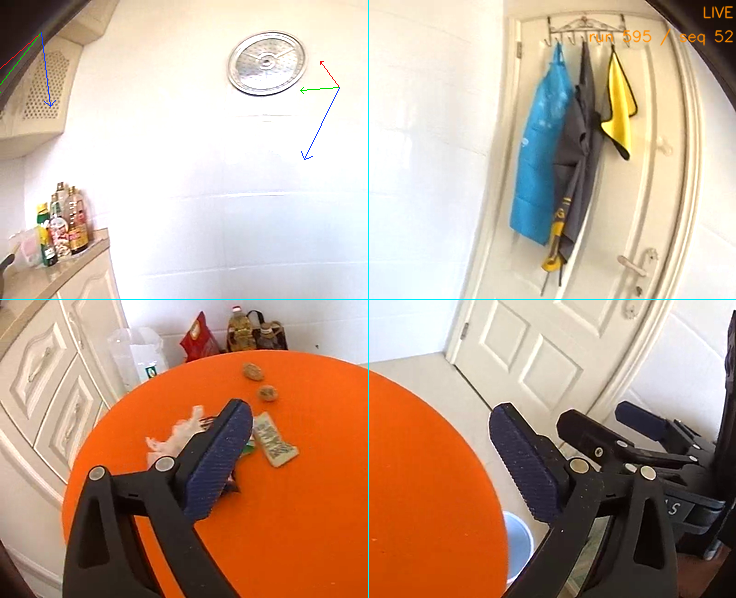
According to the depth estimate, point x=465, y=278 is 1.26 m from the camera.
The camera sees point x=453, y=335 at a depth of 1.40 m.
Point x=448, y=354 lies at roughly 1.45 m from the camera.
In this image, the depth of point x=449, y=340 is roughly 1.42 m.
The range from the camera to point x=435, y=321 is 1.35 m.
